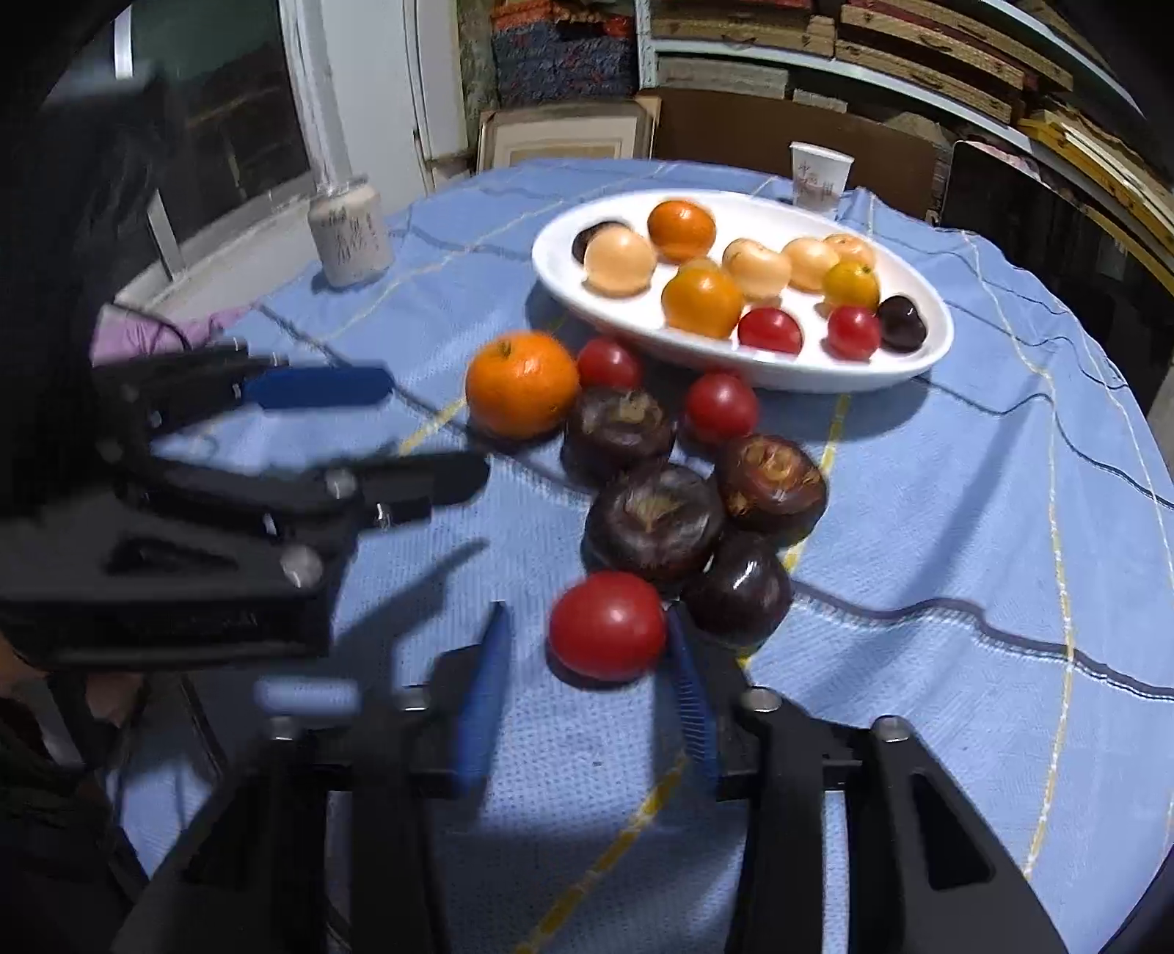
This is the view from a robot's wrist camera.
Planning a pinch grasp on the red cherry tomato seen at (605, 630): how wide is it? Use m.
0.030m wide.
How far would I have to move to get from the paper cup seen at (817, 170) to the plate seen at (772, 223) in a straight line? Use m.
Looks like 0.169m.
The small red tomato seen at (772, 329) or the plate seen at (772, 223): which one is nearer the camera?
The small red tomato is nearer the lens.
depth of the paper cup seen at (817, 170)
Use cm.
Looks like 34.1cm.
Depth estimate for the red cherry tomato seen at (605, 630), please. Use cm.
Estimated at 10.7cm.
